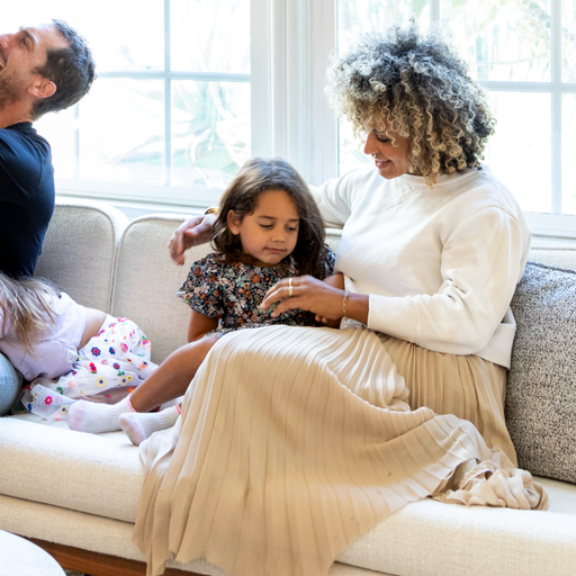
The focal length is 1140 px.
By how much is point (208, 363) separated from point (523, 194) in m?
1.12

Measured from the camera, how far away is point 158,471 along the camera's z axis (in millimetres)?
2197

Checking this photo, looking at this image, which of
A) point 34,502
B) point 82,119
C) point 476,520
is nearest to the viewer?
point 476,520

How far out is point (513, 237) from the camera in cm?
242

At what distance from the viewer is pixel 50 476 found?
7.59ft

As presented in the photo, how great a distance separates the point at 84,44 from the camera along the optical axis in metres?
2.86

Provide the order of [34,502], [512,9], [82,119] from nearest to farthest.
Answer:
[34,502] < [512,9] < [82,119]

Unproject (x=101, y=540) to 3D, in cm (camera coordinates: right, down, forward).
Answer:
(-37, 50, 227)

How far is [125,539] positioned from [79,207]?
1.09 meters

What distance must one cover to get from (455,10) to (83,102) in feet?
3.81

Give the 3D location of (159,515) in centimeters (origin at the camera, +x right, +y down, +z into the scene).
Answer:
(-24, 43, 216)

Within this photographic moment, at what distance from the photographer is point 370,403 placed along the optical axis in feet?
7.38

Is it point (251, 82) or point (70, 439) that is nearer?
point (70, 439)

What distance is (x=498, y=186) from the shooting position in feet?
8.28

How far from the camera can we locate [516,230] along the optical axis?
2441 mm

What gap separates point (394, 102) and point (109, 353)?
2.88 ft

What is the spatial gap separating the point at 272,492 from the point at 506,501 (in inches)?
16.8

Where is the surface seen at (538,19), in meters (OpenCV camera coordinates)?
(0.63, -0.67, 2.86)

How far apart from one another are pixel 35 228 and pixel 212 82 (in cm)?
76

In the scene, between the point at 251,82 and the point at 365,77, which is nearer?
the point at 365,77

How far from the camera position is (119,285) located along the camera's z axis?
115 inches

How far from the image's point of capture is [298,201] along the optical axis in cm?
259

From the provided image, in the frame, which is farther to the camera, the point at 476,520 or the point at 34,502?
the point at 34,502
